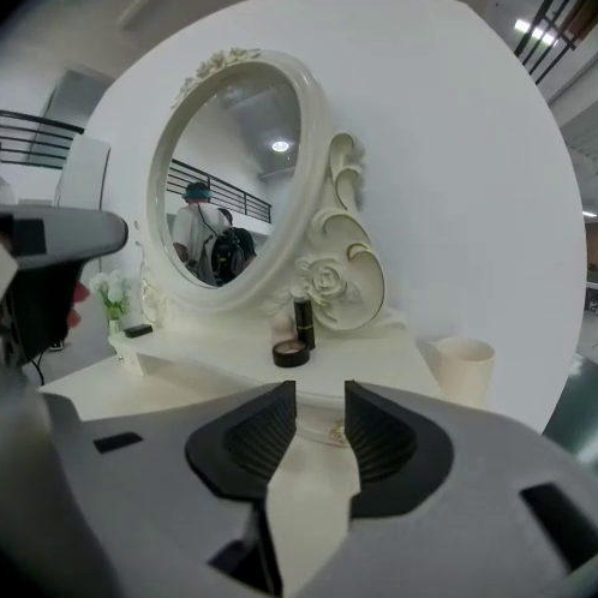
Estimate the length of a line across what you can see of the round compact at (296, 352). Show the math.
Actual span ≈ 4.3 cm
Edge pixels: (274, 355), (309, 351)
Span in pixels = sqrt((309 - 274)^2 + (355 - 351)^2) = 35 px
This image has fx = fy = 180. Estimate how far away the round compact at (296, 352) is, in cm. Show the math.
Distance from the camera = focal length * actual span / span in pixels = 180 * 4.3 / 35 = 22.1 cm
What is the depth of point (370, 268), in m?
0.250
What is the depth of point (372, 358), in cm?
21.3
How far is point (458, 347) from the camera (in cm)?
20.8
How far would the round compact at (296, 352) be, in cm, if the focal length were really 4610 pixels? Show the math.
Distance from the camera = focal length * actual span / span in pixels = 4610 * 4.3 / 35 = 566.4 cm
